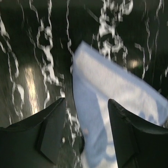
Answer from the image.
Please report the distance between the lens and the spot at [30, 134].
About 6.4 cm from the camera.
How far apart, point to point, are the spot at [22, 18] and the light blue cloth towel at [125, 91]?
The distance is about 21.0 cm.
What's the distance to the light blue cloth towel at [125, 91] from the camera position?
It's about 25.7 cm away.
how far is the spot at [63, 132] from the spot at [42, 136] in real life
Roughly 19.3 cm in a straight line.
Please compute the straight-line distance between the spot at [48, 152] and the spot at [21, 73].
Somewhere around 16.5 cm.
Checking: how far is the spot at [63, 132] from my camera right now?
Its depth is about 26.3 cm.
